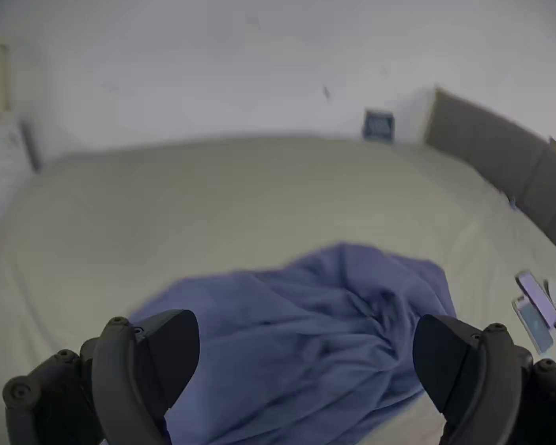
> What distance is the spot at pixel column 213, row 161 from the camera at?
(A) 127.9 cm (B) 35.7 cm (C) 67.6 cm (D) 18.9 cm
(C) 67.6 cm
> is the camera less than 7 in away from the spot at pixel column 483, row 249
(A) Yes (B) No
(B) No
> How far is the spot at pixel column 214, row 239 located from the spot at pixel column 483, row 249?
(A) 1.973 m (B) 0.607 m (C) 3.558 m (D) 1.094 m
(B) 0.607 m
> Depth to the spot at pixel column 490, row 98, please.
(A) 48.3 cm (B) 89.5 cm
(B) 89.5 cm
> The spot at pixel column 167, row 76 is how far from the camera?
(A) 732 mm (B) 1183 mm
(A) 732 mm
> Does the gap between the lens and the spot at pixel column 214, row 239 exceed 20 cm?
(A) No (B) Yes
(B) Yes
